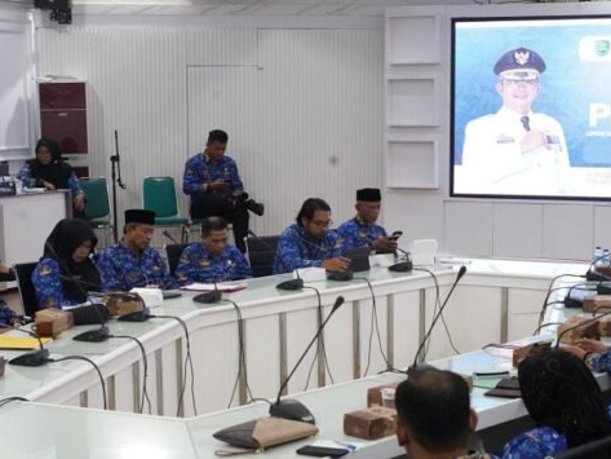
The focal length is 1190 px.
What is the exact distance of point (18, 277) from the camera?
5671 mm

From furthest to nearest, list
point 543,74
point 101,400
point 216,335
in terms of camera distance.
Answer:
1. point 543,74
2. point 216,335
3. point 101,400

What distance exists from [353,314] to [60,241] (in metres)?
1.54

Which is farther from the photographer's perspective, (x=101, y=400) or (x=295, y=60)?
(x=295, y=60)

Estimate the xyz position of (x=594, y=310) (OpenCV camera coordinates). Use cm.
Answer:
(130, 37, 530)

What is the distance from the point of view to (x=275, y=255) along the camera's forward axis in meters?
6.86

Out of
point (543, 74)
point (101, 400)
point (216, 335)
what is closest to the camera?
point (101, 400)

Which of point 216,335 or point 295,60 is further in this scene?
point 295,60

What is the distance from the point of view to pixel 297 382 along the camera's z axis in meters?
5.94

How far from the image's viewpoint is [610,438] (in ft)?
9.21

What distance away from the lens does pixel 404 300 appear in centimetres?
648

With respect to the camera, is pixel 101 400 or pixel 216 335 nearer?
pixel 101 400

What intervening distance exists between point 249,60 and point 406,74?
1.56m

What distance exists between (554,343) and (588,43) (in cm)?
534

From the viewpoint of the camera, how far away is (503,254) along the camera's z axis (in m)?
9.75

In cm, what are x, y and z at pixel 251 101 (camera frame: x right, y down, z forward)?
(-48, -114, 1061)

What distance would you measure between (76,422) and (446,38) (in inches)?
264

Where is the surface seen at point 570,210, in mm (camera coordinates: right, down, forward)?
(2136, -156, 9524)

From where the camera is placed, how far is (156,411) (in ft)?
16.4

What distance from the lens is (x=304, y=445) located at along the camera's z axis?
3.25 meters

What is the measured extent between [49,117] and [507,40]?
13.0 feet

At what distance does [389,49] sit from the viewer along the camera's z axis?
9730 mm

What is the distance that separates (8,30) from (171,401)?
611 cm
